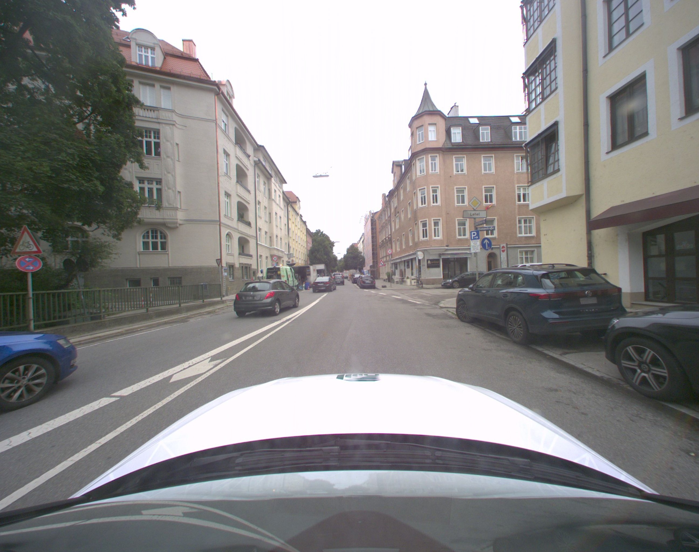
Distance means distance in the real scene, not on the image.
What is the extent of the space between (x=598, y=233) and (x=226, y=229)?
26.0 metres

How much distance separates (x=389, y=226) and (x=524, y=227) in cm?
2322

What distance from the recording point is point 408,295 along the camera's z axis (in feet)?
58.7

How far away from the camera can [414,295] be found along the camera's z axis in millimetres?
17610

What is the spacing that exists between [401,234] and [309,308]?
28.0 metres

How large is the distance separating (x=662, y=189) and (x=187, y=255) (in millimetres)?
27136

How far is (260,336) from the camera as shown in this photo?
6.75 meters

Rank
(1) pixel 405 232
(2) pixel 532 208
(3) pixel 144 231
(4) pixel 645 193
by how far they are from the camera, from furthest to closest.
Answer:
(1) pixel 405 232, (3) pixel 144 231, (2) pixel 532 208, (4) pixel 645 193

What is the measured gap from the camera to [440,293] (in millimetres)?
18033

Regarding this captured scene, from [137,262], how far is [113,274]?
67.7 inches

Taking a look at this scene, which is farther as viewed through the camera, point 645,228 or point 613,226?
point 613,226

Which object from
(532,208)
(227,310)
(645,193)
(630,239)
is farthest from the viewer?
(227,310)

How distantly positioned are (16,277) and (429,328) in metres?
20.0

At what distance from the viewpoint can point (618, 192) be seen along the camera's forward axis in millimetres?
8421

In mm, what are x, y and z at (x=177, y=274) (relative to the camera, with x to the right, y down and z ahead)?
(-14705, 13, 21767)

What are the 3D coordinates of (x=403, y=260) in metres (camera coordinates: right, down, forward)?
(6.98, -1.93, 37.43)

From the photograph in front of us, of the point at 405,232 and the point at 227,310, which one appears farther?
the point at 405,232

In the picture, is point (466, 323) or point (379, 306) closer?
point (466, 323)

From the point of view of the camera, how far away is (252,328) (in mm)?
7866

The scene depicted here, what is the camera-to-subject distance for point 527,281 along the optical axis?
5526 mm

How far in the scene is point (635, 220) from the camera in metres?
7.28

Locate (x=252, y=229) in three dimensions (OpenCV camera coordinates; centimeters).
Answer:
(-1236, -538, 3157)

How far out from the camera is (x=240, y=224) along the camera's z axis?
2760cm
